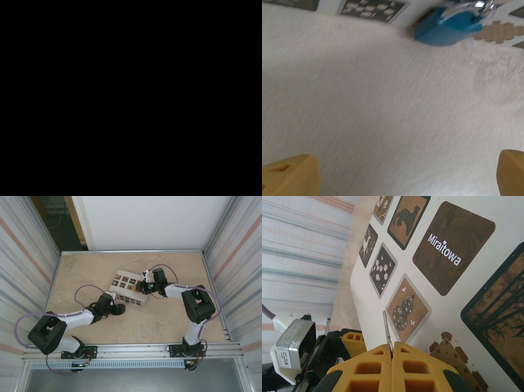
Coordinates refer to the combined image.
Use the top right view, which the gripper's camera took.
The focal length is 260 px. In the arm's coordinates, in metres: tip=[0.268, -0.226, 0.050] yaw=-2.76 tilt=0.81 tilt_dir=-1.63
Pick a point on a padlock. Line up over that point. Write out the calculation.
Padlock: pixel (445, 27)
Where the gripper would land: (375, 156)
Error right in the picture ≈ 0.021 m
Error up in the picture ≈ 0.057 m
Picture right, in the arm's axes = (cos(yaw), sin(yaw)) = (cos(-2.76), sin(-2.76)) = (-0.928, -0.372)
Picture up, in the arm's axes = (-sin(yaw), cos(yaw)) = (0.372, -0.928)
Move = error right × picture right + error up × picture up = 0.021 × (-0.928, -0.372) + 0.057 × (0.372, -0.928) = (0.002, -0.061) m
New position = tip + move = (0.268, -0.226) + (0.002, -0.061) = (0.270, -0.287) m
Distance to move = √(0.002² + (-0.061)²) = 0.061 m
Already lined up (within 0.02 m)? 0.061 ≥ 0.02, so no
